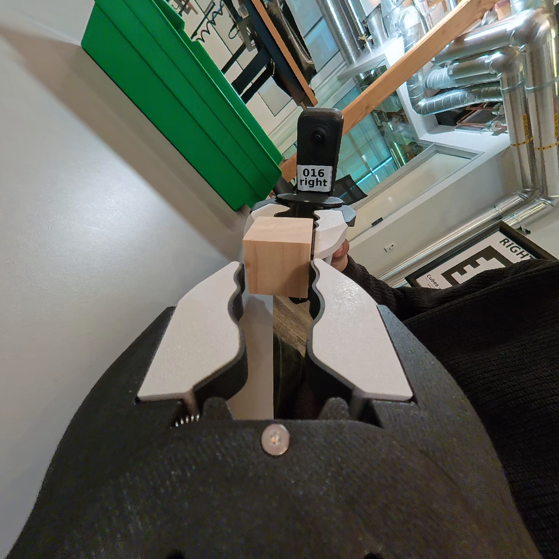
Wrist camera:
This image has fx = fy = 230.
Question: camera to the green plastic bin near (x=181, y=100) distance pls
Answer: I'd say 12.1 inches.

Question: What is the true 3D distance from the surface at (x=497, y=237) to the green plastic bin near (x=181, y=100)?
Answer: Estimated: 34.6 inches.

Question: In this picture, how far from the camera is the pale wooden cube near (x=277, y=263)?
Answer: 5.4 inches.

